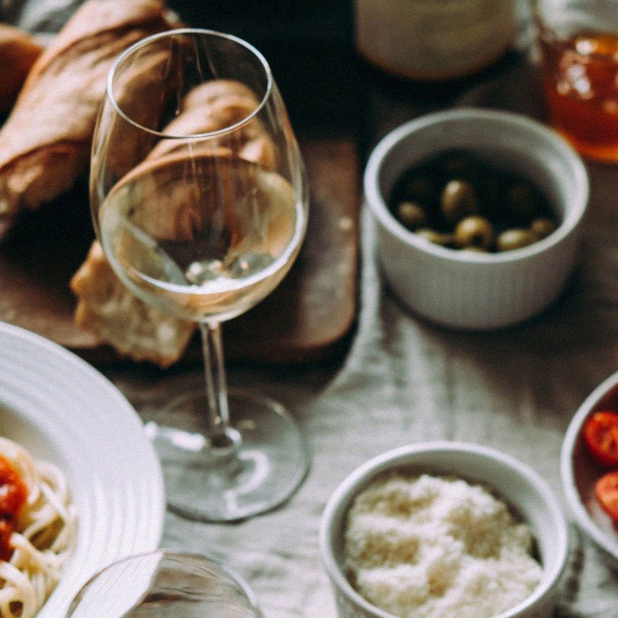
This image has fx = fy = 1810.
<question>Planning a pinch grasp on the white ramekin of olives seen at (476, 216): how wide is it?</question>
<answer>0.102 m.</answer>
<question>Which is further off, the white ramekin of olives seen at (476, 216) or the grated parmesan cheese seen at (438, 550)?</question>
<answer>The white ramekin of olives.</answer>
